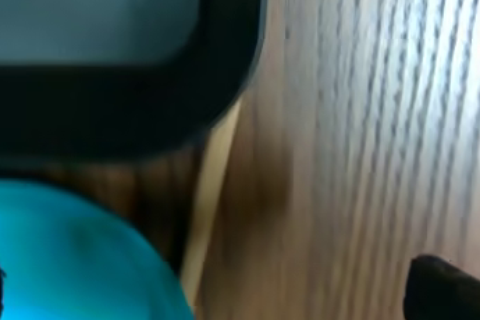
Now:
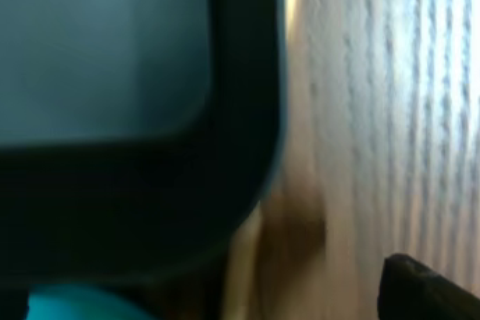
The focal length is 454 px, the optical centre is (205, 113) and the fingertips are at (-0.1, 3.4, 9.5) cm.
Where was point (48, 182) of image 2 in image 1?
[40, 95]
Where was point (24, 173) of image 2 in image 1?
[18, 86]
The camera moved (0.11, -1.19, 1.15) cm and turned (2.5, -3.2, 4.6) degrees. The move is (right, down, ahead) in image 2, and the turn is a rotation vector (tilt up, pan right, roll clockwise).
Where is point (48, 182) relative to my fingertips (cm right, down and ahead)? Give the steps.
Match in image 1: (40, 95)
Lens distortion: small
With the camera's turn undone = (40, 95) rotated by (-2.5, 3.2, -4.6) degrees = (68, 127)
Disparity in y = 127 − 182 = -55 px
Pixels from centre = 127 − 113 = 14 px
Depth = (focal length × move down − pixels from centre × move ahead) ÷ disparity = (454 × (-1.19) − 14 × 1.15) ÷ (-55) = (-540.26 − 16.1) ÷ (-55) = -556.36 ÷ (-55) = 10.1 cm
Right of the camera = (x − centre x) × depth ÷ focal length = (48 − 205) × 10.1 ÷ 454 = -3.5 cm
Down from the camera = (y − centre y) × depth ÷ focal length = (182 − 113) × 10.1 ÷ 454 = 1.5 cm
Offset = (right, down, depth) − fingertips = (-3.5, 1.5, 10.1) − (-0.1, 3.4, 9.5) = (-3.4, -1.9, 0.6) cm
Would closing now pinch that exact spot? maybe
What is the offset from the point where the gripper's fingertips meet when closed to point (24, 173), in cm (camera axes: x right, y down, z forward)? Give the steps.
Match in image 1: (18, 86)
Lens distortion: small
With the camera's turn undone = (18, 86) rotated by (-2.5, 3.2, -4.6) degrees = (46, 120)
Disparity in y = 120 − 173 = -53 px
Pixels from centre = 120 − 113 = 7 px
Depth = (focal length × move down − pixels from centre × move ahead) ÷ disparity = (454 × (-1.19) − 7 × 1.15) ÷ (-53) = (-540.26 − 8.05) ÷ (-53) = -548.31 ÷ (-53) = 10.3 cm
Right of the camera = (x − centre x) × depth ÷ focal length = (24 − 205) × 10.3 ÷ 454 = -4.1 cm
Down from the camera = (y − centre y) × depth ÷ focal length = (173 − 113) × 10.3 ÷ 454 = 1.4 cm
Offset = (right, down, depth) − fingertips = (-4.1, 1.4, 10.3) − (-0.1, 3.4, 9.5) = (-4.0, -2.0, 0.8) cm
Would closing now pinch that exact spot? no
